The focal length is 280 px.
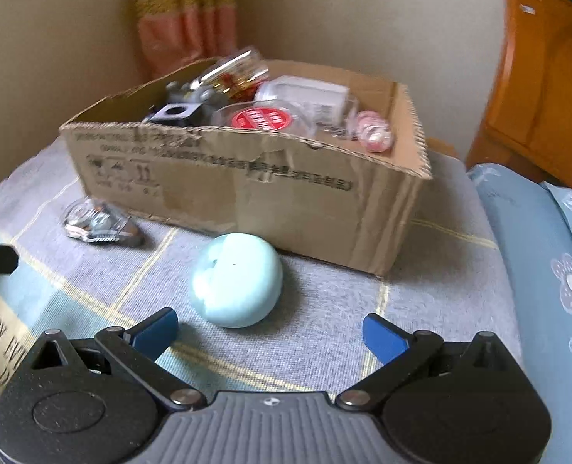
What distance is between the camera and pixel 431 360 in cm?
7.5

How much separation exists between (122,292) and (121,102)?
0.574ft

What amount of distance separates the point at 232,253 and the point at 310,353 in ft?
0.224

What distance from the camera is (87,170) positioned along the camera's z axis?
18.2cm

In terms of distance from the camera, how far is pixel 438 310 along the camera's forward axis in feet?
0.531

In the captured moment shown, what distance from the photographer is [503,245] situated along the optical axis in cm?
38.0

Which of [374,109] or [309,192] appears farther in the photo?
[374,109]

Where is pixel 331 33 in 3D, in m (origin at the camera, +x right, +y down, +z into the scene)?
(0.139, -0.582, 0.690)

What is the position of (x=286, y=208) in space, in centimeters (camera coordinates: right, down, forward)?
(0.0, -1.2, 15.5)

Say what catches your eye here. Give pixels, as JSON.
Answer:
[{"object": "printed label", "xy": [0, 341]}, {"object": "light blue pillow", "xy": [536, 260]}]

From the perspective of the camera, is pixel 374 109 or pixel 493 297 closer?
pixel 493 297

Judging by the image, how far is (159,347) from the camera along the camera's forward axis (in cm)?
10.5

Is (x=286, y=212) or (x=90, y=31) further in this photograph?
(x=90, y=31)

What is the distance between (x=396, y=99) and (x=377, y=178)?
0.767 feet

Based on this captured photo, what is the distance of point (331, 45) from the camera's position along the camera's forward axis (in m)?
0.715

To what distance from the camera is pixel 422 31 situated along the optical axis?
58.8 centimetres

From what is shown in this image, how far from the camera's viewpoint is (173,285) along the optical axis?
163mm

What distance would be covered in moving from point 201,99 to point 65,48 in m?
0.487
